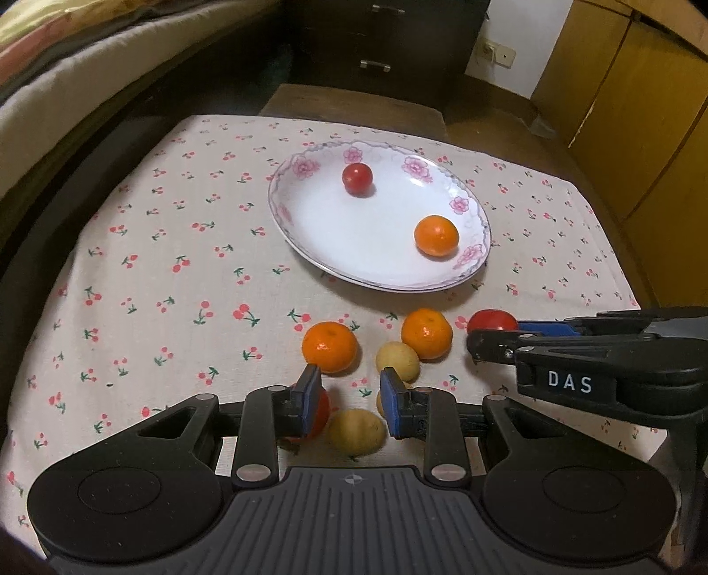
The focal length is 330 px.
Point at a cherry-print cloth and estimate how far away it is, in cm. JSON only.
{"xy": [180, 294], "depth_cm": 21.3}
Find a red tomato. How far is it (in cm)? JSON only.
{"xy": [485, 318], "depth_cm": 19.5}
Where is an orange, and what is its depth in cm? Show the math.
Location: (426, 330)
Edge pixels: (408, 314), (446, 352)
Span in the image = sqrt((446 - 408)^2 + (352 - 314)^2) = 54 px
True span ≈ 3.5 cm
Depth = focal length * true span / span in the image = 330 * 3.5 / 54 = 21.4 cm
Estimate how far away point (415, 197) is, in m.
0.307
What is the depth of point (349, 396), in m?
0.200
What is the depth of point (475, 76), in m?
1.113
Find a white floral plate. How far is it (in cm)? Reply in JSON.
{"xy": [359, 240], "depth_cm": 26.5}
